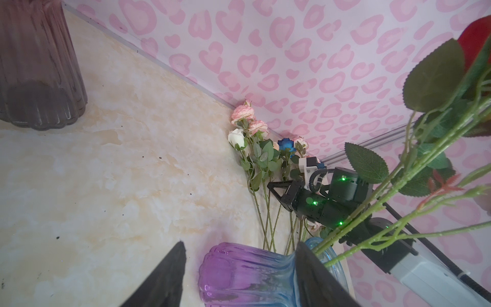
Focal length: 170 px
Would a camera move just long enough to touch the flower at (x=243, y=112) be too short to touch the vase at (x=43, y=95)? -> No
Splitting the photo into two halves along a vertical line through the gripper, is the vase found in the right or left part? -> Left
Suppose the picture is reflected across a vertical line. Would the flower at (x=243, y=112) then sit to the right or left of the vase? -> Left
